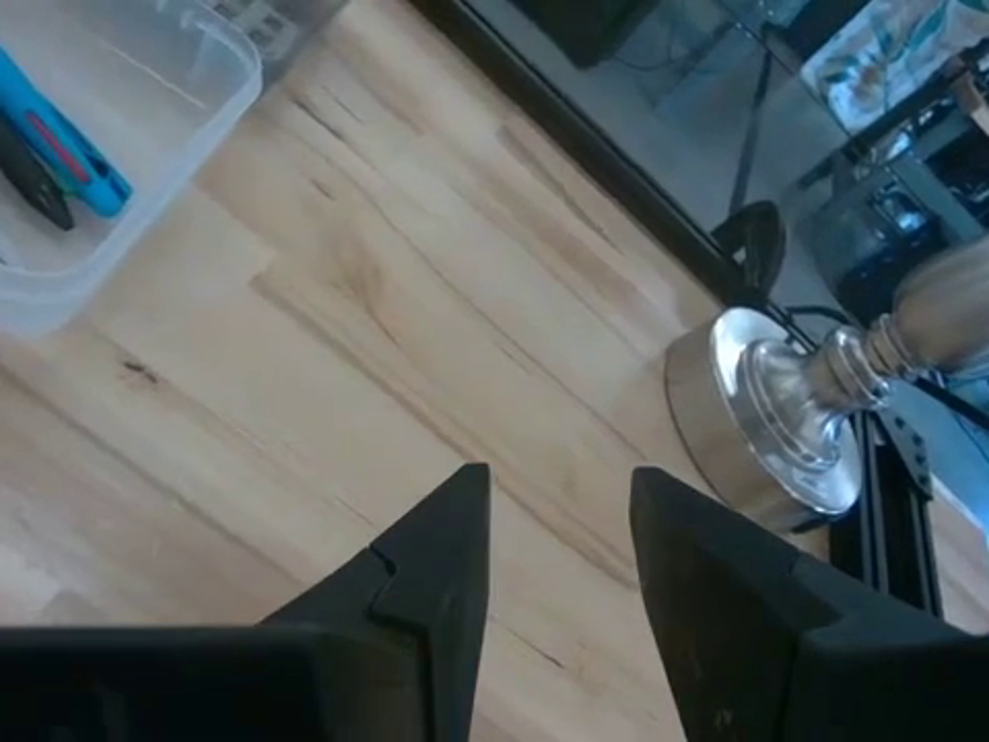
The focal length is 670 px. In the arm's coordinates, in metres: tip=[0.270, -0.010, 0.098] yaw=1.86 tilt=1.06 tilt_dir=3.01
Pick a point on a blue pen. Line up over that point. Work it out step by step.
Blue pen: pixel (15, 89)
Spot straight below the gripper: (291, 623)
Offset right in the picture ≈ -0.116 m
Offset up in the picture ≈ 0.138 m
Picture right, in the arm's axes = (cos(yaw), sin(yaw)) = (cos(1.86), sin(1.86)) = (-0.285, 0.958)
Picture up, in the arm's axes = (-sin(yaw), cos(yaw)) = (-0.958, -0.285)
Move = offset right · picture right + offset up · picture up = -0.116 · (-0.285, 0.958) + 0.138 · (-0.958, -0.285) = (-0.099, -0.150) m
Goal = tip + move = (0.270, -0.010) + (-0.099, -0.150) = (0.171, -0.160) m
Distance to move = √((-0.099)² + (-0.150)²) = 0.180 m
Lined up before moving (within 0.02 m)? 0.180 ≥ 0.02, so no
